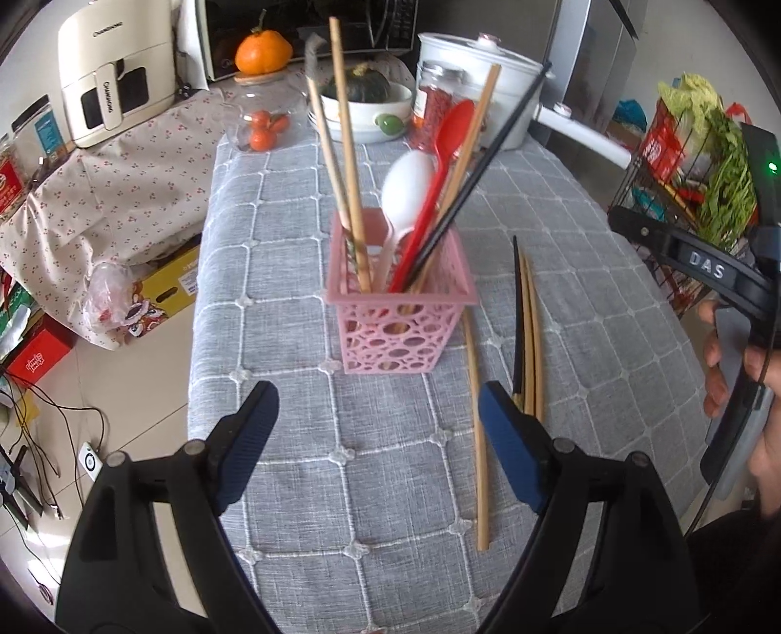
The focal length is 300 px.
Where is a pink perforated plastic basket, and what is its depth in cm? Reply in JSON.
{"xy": [400, 333], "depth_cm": 17.6}
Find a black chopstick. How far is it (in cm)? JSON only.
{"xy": [443, 225], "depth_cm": 17.1}
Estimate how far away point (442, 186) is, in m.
0.17
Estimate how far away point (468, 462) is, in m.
0.19
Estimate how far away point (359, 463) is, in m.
0.18
